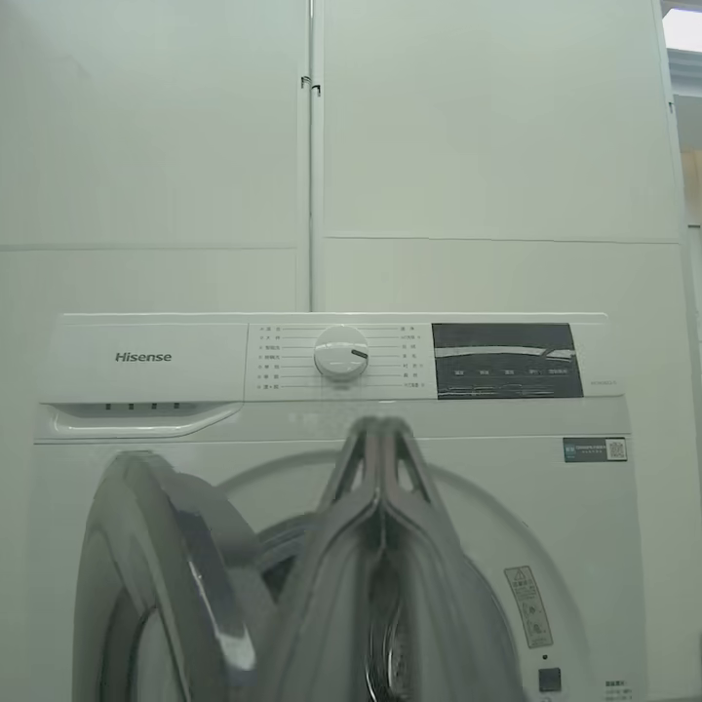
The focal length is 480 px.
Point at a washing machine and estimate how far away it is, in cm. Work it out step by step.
Location: (208, 410)
Edge pixels: (29, 507), (636, 507)
Apparent span = 636 - 29 = 607 px
Physical span ≈ 59.2 cm
Depth = focal length · physical span / apparent span = 480 · 59.2 / 607 = 46.8 cm
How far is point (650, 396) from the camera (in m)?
1.13
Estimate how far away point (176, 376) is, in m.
0.51
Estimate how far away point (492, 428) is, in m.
0.50
